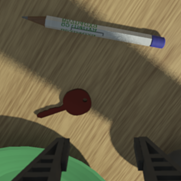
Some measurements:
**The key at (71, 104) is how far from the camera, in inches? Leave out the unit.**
10.0

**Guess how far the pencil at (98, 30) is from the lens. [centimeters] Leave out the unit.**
22.2

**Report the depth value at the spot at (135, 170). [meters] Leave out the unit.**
0.286

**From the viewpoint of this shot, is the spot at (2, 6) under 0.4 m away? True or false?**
true

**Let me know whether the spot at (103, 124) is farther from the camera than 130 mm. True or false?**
true

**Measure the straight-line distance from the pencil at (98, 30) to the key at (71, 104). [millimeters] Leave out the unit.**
71

